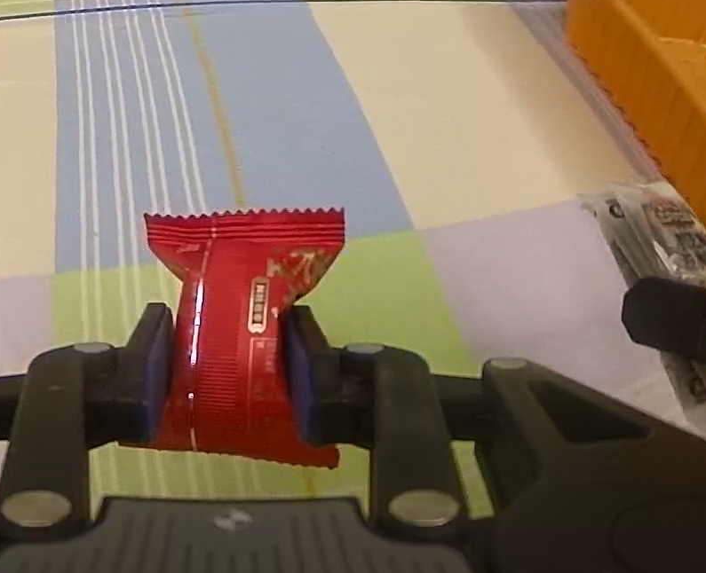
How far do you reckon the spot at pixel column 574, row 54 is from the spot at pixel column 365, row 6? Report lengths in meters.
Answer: 0.143
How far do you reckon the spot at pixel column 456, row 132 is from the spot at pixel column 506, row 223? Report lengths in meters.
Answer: 0.059
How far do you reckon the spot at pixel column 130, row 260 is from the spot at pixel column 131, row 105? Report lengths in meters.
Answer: 0.090
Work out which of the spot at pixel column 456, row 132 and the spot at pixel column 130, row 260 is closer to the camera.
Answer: spot at pixel column 130, row 260
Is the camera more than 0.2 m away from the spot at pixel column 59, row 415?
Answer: No.
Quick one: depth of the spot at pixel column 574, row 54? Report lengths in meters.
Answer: 0.400
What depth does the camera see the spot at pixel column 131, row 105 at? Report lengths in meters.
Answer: 0.287
